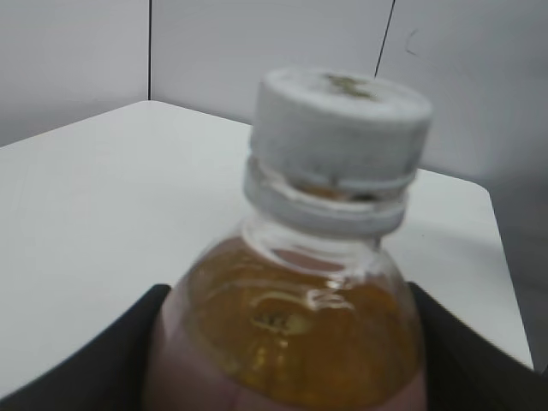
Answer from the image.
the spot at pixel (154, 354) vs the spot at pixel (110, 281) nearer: The spot at pixel (154, 354).
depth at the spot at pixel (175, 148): 56.0 centimetres.
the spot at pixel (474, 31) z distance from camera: 52.9 centimetres.
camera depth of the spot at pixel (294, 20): 59.7 centimetres.
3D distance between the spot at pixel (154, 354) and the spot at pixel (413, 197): 47.9 centimetres.
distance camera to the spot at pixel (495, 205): 60.6 centimetres.
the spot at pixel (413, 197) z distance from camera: 53.3 centimetres.
